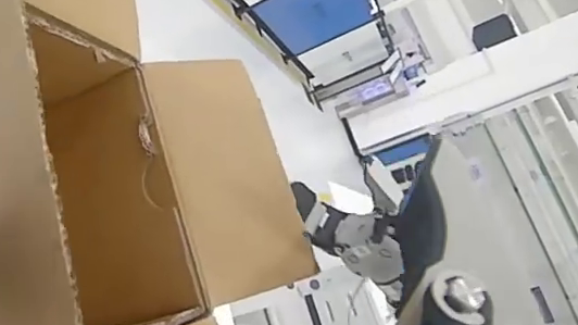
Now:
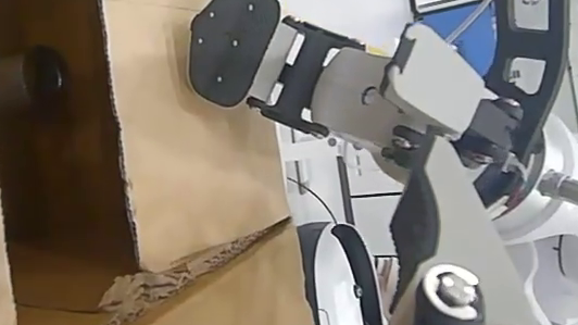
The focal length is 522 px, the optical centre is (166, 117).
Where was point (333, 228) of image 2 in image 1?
out of view
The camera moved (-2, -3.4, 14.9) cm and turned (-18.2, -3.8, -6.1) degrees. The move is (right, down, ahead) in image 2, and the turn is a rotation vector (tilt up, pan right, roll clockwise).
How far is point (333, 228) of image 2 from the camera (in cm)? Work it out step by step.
Match in image 1: out of view, so can't triangulate
Depth ≈ 202.1 cm
